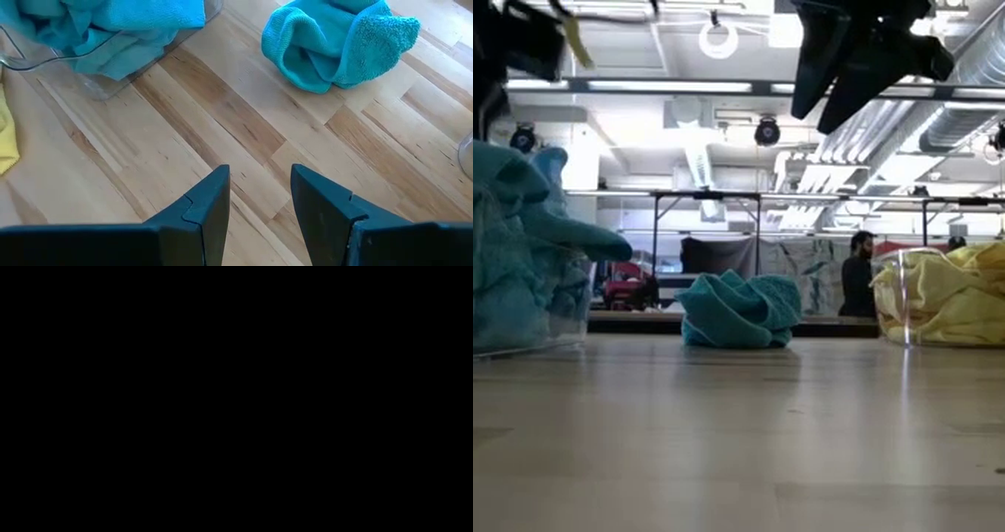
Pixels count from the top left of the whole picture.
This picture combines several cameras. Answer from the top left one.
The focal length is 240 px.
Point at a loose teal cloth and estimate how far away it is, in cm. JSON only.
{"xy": [336, 44], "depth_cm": 25.7}
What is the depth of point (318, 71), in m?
0.284
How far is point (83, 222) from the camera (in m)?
0.281
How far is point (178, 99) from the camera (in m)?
0.311
